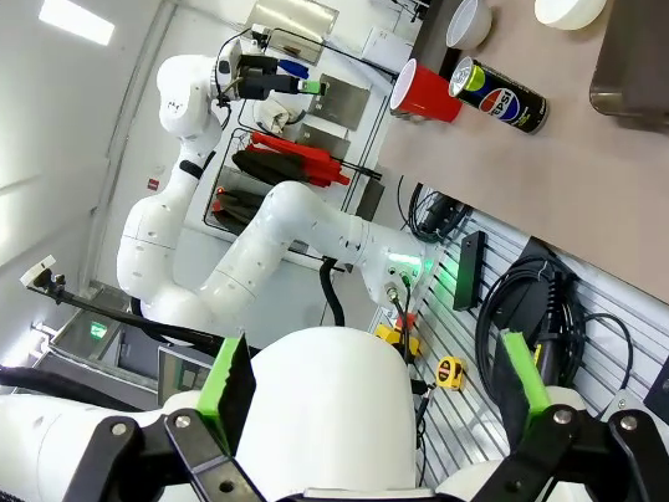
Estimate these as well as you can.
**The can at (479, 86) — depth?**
47.6 cm

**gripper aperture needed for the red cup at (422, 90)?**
8.1 cm

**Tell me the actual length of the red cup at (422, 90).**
12.8 cm

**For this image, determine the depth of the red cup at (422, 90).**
75.4 cm

